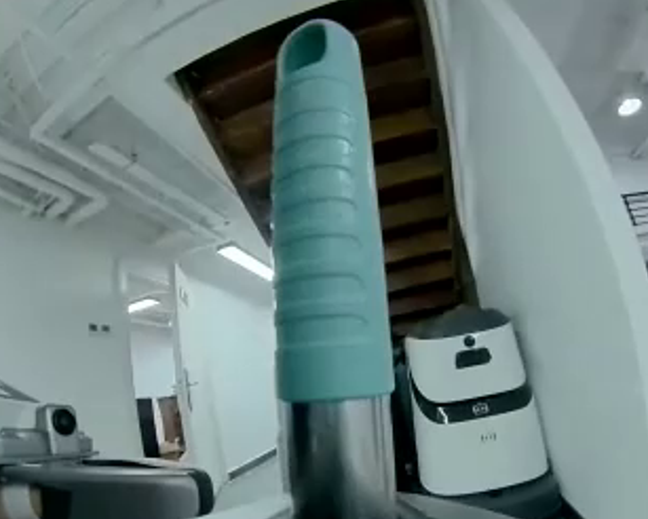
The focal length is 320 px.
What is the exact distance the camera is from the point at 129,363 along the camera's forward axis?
2270 mm

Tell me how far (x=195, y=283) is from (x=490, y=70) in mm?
3175

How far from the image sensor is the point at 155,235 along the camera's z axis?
2.844 metres

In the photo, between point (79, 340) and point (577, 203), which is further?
point (79, 340)

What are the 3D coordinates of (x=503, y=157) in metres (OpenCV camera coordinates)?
(0.772, -0.482, 1.298)

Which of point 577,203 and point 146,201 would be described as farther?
point 146,201

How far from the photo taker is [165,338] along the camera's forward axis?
4.494m

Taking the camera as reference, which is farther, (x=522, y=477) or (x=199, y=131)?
(x=199, y=131)

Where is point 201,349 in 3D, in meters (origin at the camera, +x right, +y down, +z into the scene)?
(-1.194, 0.824, 2.918)

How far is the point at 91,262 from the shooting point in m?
2.236

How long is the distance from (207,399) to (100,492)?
10.189 feet

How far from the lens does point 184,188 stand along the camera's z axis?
2.418 metres

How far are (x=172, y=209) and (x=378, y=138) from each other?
1582mm

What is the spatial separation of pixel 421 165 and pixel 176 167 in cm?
167.7

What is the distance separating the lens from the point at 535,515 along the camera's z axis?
35.24 inches

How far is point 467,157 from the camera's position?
6.233 feet

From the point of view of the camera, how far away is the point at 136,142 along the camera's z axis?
193.4 centimetres
